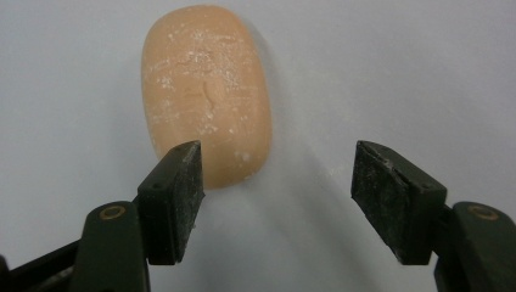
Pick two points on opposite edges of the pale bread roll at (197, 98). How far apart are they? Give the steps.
True span ≈ 5.7 cm
Edges: (144, 109), (265, 85)
Span in the image = √((265 - 144)² + (109 - 85)²) = 123 px
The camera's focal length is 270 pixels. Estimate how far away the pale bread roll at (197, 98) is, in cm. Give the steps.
Distance from the camera = focal length · true span / span in the image = 270 · 5.7 / 123 = 12.5 cm
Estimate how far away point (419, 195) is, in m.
0.066
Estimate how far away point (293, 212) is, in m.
0.127
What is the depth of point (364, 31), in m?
0.142
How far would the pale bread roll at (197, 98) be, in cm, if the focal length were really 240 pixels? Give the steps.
Distance from the camera = focal length · true span / span in the image = 240 · 5.7 / 123 = 11.1 cm
